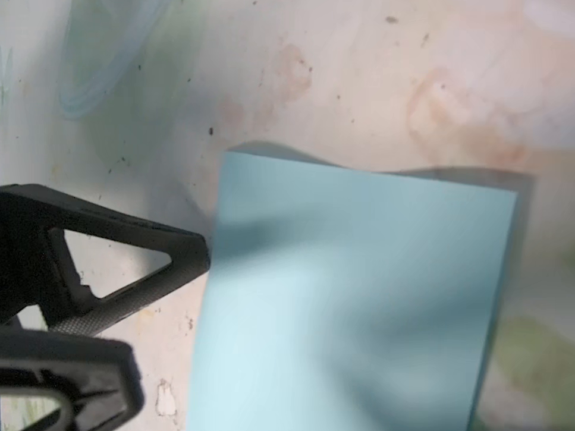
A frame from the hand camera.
<question>What is the distance between the camera and the surface at (x=480, y=413)?
[A] 1.6 inches
[B] 3.4 inches
[C] 7.0 inches
[D] 14.3 inches</question>
<answer>B</answer>
<question>What is the distance between the camera and the surface at (x=444, y=188)?
[A] 6.3 inches
[B] 3.8 inches</question>
<answer>B</answer>
<question>What is the distance between the camera and the surface at (x=521, y=30)?
[A] 3.3 inches
[B] 1.7 inches</question>
<answer>A</answer>
<question>What is the distance between the camera and the surface at (x=226, y=263)?
[A] 3.2 inches
[B] 6.4 inches</question>
<answer>B</answer>
<question>What is the distance between the camera and the surface at (x=545, y=69)?
[A] 5.5 inches
[B] 3.2 inches</question>
<answer>B</answer>
<question>What is the distance between the camera and the surface at (x=209, y=43)?
[A] 11.6 inches
[B] 32.4 inches
[C] 6.9 inches
[D] 19.4 inches</question>
<answer>C</answer>
<question>Work out how far the surface at (x=370, y=318) is from the camera's viewpoint.
[A] 2.2 inches
[B] 4.3 inches</question>
<answer>B</answer>
<question>For the log: distance between the surface at (x=209, y=43) and the surface at (x=370, y=318)?
[A] 5.0 inches
[B] 8.3 inches
[C] 13.8 inches</question>
<answer>A</answer>
